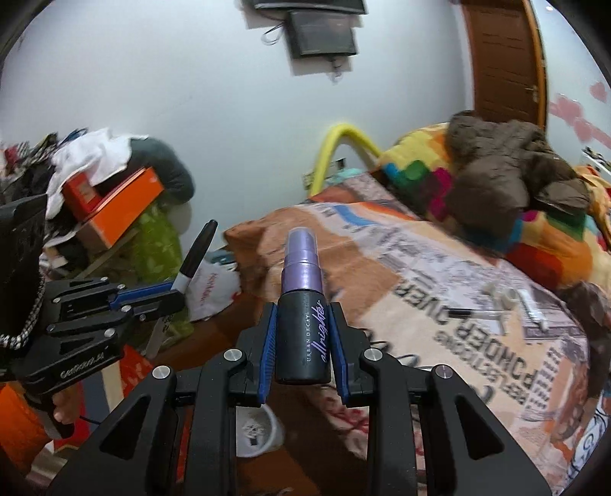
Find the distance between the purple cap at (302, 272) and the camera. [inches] 4.6 in
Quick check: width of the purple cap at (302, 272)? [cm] 1.8 cm
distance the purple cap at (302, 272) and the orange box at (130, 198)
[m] 0.631 m
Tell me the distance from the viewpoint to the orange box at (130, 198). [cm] 51.6 cm
